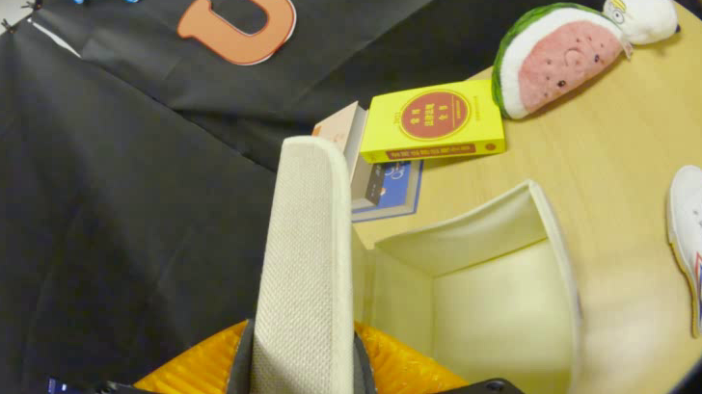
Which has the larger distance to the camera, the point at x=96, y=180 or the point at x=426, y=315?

The point at x=96, y=180.

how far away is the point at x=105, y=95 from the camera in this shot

About 707 mm.

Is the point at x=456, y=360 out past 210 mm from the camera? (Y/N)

Y.

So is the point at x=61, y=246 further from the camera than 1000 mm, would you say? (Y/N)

N.

